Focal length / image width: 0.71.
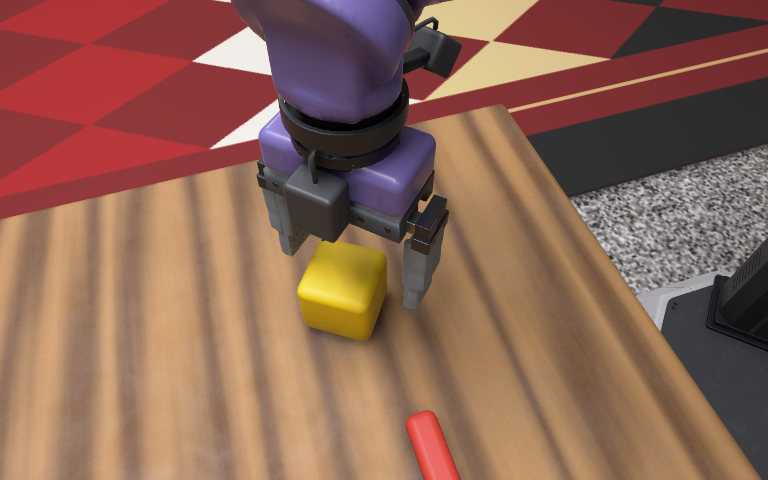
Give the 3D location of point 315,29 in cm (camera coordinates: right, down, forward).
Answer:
(-2.8, -8.7, 22.9)

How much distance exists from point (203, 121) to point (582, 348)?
1.53 m

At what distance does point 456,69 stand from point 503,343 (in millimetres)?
1559

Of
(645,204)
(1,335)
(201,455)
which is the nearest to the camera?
(201,455)

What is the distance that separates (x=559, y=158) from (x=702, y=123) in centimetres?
48.9

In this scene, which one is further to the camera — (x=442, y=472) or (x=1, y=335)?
(x=1, y=335)

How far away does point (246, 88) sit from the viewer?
5.958 feet

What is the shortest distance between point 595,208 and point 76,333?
53.66 inches

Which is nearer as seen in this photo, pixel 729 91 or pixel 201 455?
pixel 201 455

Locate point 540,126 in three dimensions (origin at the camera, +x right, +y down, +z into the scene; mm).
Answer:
(482, -349, 1695)

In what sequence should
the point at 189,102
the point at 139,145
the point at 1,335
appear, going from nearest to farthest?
the point at 1,335 → the point at 139,145 → the point at 189,102

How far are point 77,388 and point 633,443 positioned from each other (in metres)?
0.43

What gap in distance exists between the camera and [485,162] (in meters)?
0.58

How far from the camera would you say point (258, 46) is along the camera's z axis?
195.2 cm

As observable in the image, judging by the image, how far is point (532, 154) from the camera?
0.59m

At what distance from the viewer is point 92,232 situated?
0.54 m

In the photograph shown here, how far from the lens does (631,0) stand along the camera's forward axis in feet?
6.90

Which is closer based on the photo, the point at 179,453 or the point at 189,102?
the point at 179,453

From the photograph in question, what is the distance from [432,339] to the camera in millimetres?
464

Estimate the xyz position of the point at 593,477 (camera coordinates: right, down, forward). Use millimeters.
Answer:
(152, 172, 399)

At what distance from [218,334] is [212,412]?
0.07 metres

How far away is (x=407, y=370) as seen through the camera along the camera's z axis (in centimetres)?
44.8

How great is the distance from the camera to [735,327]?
1.01 m
